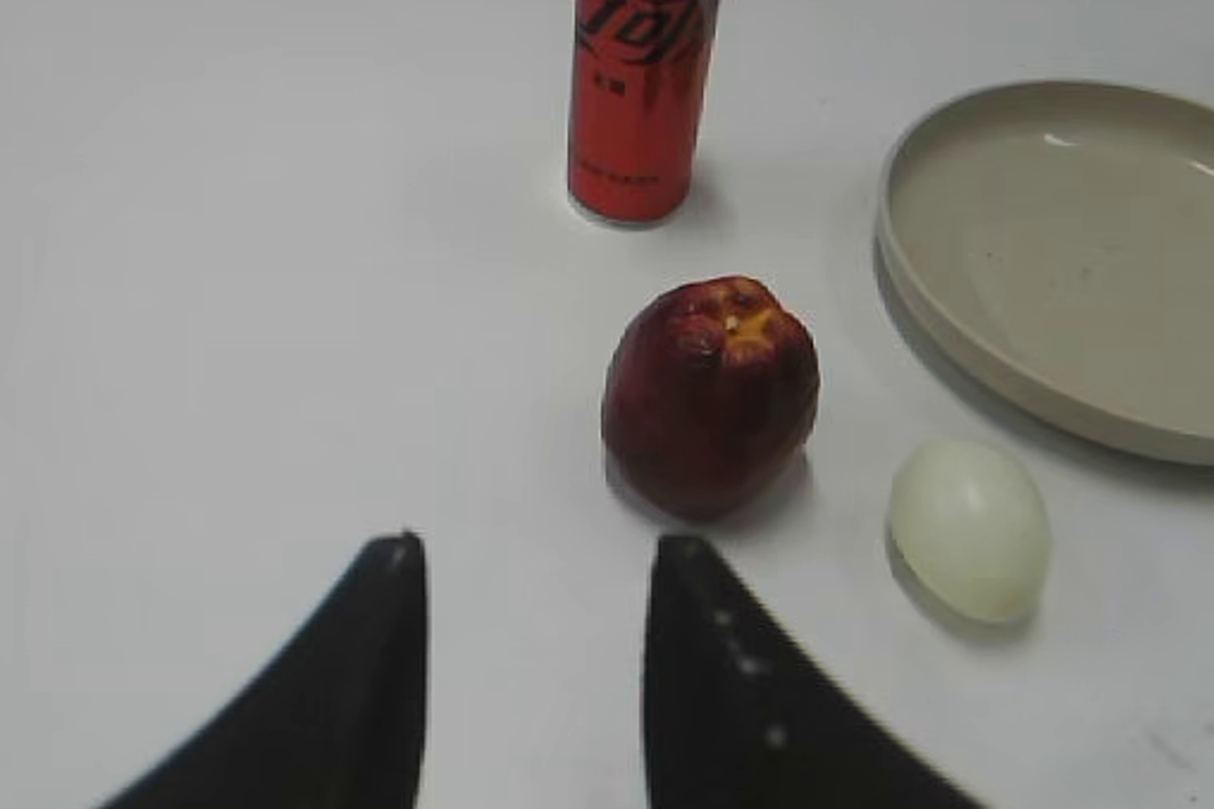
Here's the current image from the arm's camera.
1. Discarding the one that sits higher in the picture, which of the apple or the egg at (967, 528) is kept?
The egg.
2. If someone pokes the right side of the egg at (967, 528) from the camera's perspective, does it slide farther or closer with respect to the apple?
Closer.
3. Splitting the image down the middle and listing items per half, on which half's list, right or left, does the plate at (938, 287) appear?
Right.
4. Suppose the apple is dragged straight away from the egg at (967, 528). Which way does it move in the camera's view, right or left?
Left.
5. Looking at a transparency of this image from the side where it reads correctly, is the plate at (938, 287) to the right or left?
Right.
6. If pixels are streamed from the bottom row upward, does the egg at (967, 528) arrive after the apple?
No.
